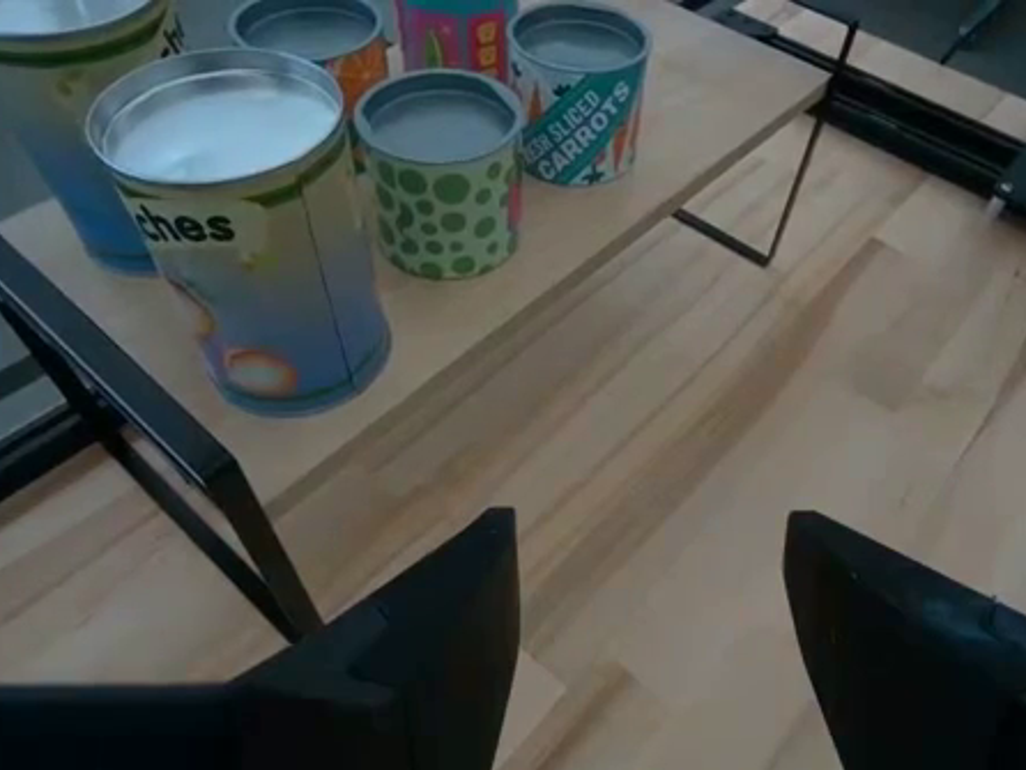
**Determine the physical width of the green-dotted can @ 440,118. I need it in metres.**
~0.053 m

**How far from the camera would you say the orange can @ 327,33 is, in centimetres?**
~32.0 cm

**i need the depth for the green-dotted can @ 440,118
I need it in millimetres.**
~285 mm

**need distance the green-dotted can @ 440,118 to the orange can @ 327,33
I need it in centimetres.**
~8.4 cm

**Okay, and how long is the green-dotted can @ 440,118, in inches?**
~3.2 in

